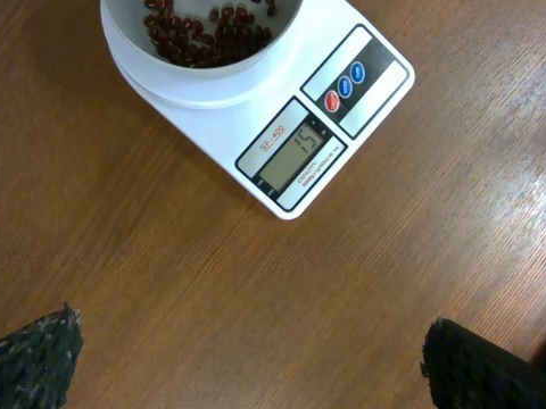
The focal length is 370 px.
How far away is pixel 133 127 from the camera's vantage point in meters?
0.286

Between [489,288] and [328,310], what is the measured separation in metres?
0.130

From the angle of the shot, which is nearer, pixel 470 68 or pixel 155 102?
pixel 155 102

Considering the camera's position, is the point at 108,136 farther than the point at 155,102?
Yes

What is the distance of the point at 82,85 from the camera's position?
0.285 metres

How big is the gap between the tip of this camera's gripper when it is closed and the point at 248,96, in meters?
0.196

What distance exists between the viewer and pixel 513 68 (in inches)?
11.91

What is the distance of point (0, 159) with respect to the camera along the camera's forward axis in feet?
0.920

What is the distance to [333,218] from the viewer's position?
292 mm

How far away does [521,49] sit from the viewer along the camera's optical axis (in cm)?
30.3

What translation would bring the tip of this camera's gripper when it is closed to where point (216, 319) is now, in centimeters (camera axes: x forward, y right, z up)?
(19.1, -3.9, -5.6)

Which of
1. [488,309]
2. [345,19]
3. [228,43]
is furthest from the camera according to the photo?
[488,309]

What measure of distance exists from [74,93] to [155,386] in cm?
23.9

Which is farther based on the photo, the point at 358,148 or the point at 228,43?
the point at 358,148

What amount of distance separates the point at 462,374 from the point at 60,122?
1.009ft

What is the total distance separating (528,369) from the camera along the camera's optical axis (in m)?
0.069

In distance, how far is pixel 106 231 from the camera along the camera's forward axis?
28.3 cm

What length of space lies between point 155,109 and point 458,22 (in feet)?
0.832

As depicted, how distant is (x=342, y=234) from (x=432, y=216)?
73 millimetres

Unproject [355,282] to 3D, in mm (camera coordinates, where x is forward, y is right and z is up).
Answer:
(292, 64, -61)

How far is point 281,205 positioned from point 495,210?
173mm

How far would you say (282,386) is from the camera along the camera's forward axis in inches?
11.31

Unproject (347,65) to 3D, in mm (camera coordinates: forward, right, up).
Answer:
(275, 55, 103)

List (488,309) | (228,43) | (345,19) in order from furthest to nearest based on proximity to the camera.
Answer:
(488,309) → (345,19) → (228,43)

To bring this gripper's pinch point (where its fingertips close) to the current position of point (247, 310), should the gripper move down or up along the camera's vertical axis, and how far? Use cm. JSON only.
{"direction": "down", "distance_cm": 4.9}

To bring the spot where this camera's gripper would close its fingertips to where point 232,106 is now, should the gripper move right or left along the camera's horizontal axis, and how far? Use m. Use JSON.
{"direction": "left", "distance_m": 0.025}

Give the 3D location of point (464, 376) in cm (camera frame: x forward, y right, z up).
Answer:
(8.4, 4.3, -3.9)
